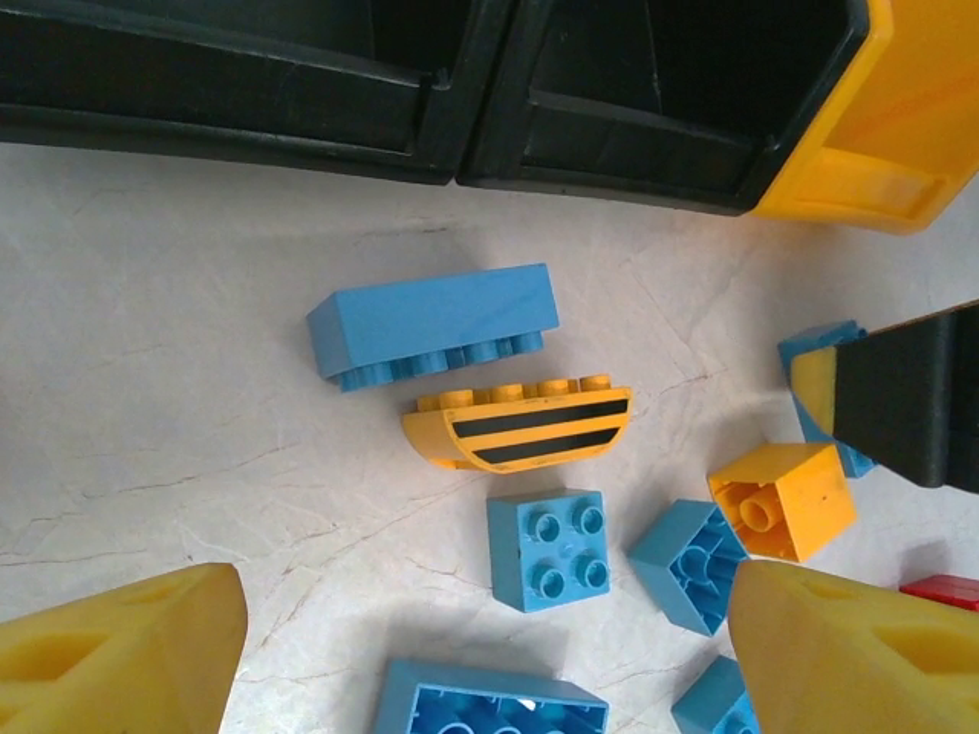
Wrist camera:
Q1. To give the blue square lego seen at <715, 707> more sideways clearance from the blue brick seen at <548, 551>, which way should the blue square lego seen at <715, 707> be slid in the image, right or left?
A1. Right

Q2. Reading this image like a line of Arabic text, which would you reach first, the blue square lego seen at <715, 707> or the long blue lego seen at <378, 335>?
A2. The blue square lego

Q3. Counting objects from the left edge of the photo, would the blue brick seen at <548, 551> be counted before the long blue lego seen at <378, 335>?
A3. No

